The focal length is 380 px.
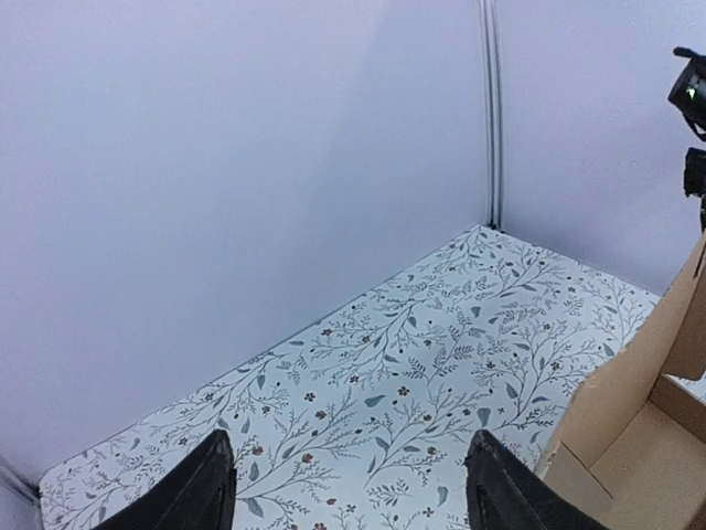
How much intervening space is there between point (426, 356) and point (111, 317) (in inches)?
19.05

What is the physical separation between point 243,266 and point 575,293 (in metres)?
0.61

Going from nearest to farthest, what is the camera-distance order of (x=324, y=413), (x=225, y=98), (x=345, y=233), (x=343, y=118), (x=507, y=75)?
(x=225, y=98) → (x=324, y=413) → (x=343, y=118) → (x=345, y=233) → (x=507, y=75)

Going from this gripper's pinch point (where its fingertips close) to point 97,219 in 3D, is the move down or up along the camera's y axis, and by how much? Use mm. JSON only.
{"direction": "up", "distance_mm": 104}

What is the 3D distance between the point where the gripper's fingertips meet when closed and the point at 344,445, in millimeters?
425

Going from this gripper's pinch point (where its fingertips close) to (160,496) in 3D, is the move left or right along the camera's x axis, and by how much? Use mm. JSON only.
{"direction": "left", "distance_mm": 39}

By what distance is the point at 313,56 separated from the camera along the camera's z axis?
1.673 ft

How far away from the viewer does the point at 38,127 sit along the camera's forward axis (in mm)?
321

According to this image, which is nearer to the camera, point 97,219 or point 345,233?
point 97,219

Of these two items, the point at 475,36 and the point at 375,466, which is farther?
the point at 475,36

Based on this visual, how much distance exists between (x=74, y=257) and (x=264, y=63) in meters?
0.37

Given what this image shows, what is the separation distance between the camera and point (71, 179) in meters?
0.37

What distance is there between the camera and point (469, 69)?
718mm

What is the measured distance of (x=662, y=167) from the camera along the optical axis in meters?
0.54

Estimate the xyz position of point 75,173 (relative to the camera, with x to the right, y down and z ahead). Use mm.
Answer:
(-338, -105, 371)

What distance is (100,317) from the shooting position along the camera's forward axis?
446 mm

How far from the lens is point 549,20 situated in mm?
588

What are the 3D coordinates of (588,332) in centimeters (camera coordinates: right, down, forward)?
(40.9, 12.7, 54.9)

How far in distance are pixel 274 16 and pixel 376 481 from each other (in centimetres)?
63.9

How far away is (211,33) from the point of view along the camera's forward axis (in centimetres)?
41.1

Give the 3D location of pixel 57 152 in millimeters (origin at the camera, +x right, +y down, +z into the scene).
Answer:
(-353, -128, 348)

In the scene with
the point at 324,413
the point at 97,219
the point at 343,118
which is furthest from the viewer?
the point at 343,118

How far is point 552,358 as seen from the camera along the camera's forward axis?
52.6 centimetres

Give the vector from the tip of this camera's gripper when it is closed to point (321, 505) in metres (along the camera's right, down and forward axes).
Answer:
(-0.035, 0.250, 0.303)

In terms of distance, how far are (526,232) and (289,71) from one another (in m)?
0.69

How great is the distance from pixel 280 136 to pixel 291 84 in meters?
0.08
